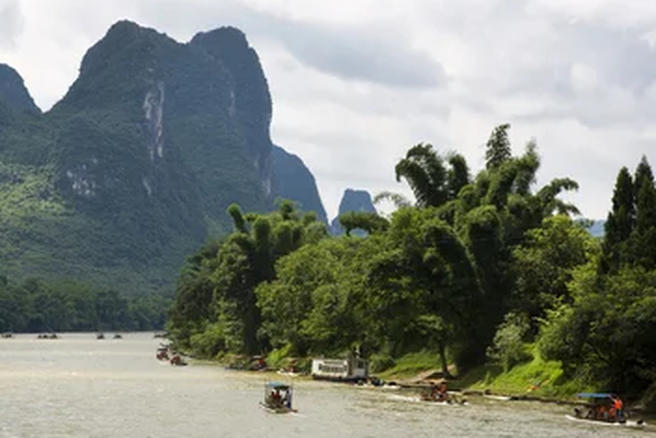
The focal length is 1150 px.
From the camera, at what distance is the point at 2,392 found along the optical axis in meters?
73.1

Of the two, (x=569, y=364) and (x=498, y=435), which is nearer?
(x=498, y=435)

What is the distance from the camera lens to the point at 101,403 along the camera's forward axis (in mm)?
66900

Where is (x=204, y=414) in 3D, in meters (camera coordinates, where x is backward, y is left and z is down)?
(-60.54, 6.58, 10.38)

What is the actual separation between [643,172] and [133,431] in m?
39.5

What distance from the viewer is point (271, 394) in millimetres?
62958

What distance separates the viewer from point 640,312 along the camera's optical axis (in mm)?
62804

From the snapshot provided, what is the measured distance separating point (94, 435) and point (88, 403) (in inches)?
707

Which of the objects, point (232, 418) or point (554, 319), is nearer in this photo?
point (232, 418)

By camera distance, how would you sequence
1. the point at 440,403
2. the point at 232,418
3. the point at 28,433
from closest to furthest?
the point at 28,433 < the point at 232,418 < the point at 440,403

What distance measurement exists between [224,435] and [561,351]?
84.8ft

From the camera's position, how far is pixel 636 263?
71.6 metres

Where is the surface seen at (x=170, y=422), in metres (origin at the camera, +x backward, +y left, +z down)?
(-55.85, 7.71, 9.95)

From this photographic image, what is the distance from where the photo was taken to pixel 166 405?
66.4m

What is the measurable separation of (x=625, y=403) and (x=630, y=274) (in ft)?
24.6

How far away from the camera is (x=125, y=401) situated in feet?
225

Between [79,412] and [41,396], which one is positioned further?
[41,396]

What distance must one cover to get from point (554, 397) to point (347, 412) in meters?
15.7

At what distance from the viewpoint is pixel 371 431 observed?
174 feet

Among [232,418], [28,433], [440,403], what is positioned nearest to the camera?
[28,433]

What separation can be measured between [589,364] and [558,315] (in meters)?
3.64

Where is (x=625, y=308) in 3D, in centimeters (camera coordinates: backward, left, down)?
(-6480, -1669, 504)

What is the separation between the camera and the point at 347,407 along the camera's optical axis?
67.2m
